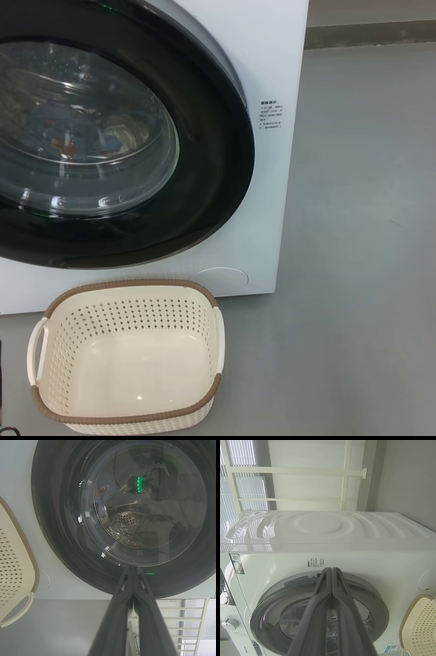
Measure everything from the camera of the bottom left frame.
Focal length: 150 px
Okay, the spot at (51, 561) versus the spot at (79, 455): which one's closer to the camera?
the spot at (79, 455)

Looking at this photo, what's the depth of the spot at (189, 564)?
352 millimeters

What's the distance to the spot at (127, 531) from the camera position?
398 millimeters

